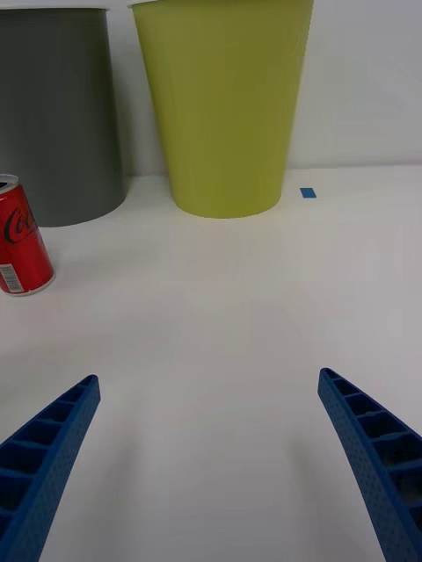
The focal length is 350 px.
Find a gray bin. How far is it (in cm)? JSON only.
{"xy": [57, 115], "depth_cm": 37.8}
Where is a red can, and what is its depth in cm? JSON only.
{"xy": [22, 236], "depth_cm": 31.0}
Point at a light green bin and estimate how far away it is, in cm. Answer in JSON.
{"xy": [225, 106], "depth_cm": 36.3}
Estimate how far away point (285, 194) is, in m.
0.51
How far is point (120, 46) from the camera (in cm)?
48.1
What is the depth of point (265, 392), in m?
0.24
